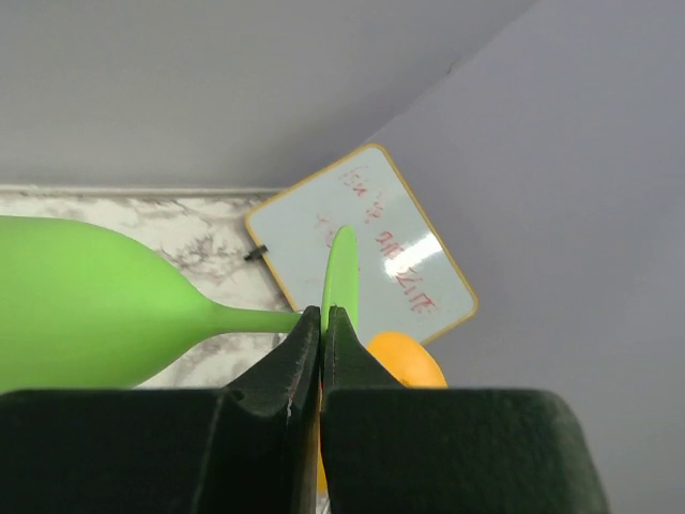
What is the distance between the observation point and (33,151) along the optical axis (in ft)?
1.527

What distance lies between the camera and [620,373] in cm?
70.0

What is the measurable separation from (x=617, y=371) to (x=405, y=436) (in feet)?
2.710

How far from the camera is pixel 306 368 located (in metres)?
0.090

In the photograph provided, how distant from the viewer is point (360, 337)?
706mm

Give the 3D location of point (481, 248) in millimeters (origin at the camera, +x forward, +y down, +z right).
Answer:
(798, -25, 257)

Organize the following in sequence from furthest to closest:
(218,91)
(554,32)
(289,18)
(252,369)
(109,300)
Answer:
(554,32) → (218,91) → (289,18) → (109,300) → (252,369)

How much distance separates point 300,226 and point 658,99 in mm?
580

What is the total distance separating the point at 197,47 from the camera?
437mm

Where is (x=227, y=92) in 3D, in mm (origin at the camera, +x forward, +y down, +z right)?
(529, -215, -150)

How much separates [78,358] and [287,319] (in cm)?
7.2

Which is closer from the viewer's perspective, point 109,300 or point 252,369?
point 252,369

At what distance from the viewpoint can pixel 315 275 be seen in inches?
28.23

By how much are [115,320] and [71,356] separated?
0.057 feet

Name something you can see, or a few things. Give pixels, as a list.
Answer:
- green wine glass (86,300)

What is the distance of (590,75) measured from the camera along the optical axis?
0.654 meters

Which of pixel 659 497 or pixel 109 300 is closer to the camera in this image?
pixel 109 300

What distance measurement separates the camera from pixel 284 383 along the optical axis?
8.1 cm
